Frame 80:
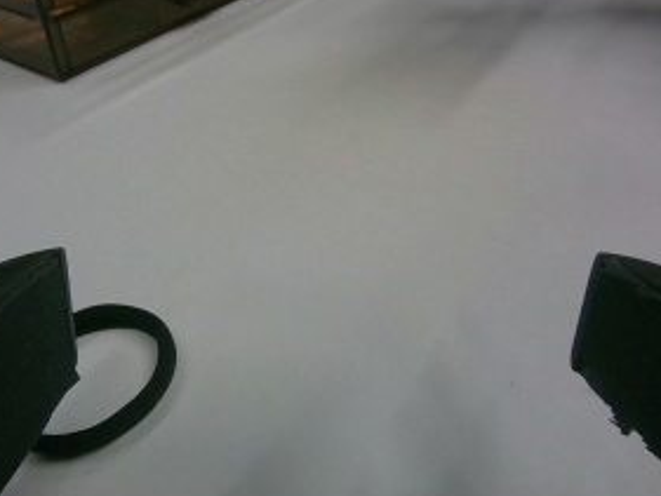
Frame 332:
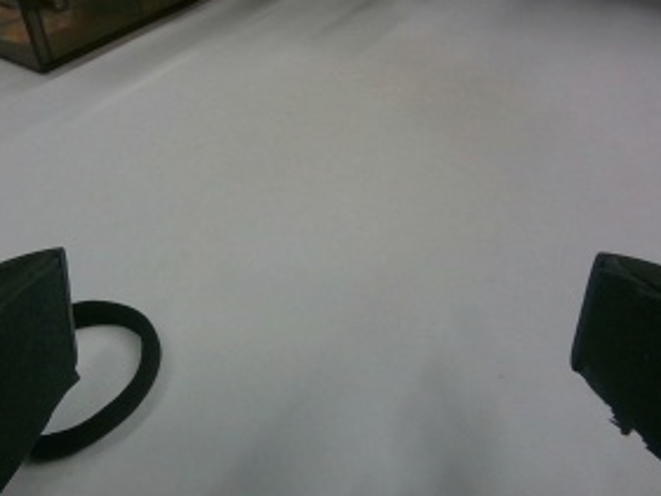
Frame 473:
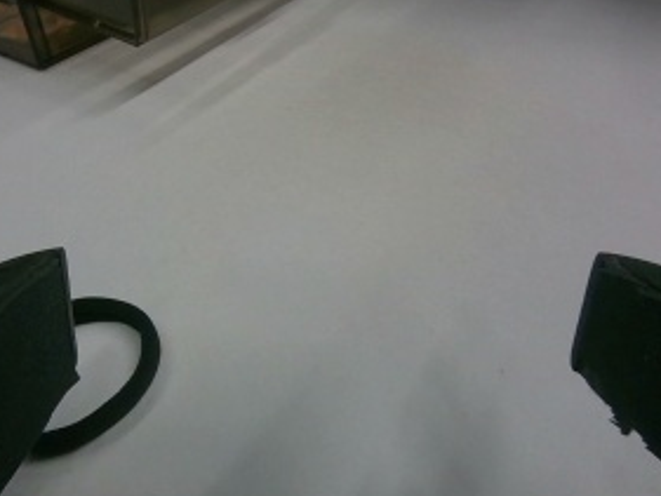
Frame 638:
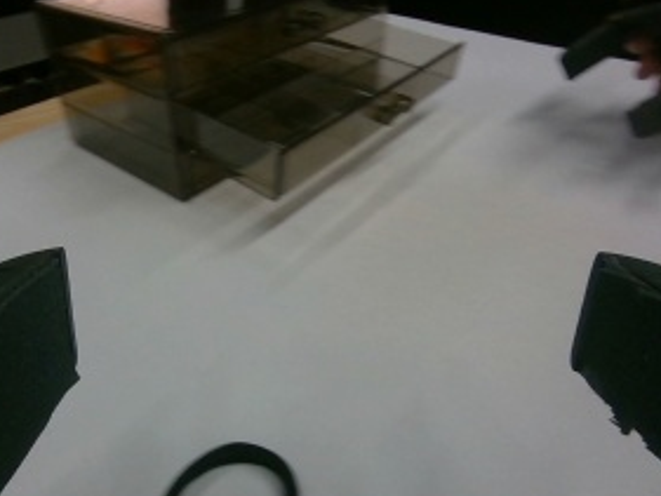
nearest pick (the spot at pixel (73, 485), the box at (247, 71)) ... The spot at pixel (73, 485)
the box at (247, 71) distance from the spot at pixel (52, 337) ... 11.0 in
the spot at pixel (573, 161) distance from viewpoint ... 15.4 in
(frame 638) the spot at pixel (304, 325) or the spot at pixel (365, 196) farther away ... The spot at pixel (365, 196)
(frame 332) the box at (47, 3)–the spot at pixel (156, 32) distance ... 2.9 in
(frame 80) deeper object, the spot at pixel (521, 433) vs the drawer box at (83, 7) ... The drawer box at (83, 7)
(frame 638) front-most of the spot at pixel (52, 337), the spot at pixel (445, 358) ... The spot at pixel (52, 337)
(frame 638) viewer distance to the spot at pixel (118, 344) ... 9.1 in
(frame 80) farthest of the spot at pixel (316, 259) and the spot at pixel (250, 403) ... The spot at pixel (316, 259)
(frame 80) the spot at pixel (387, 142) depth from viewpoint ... 10.0 in
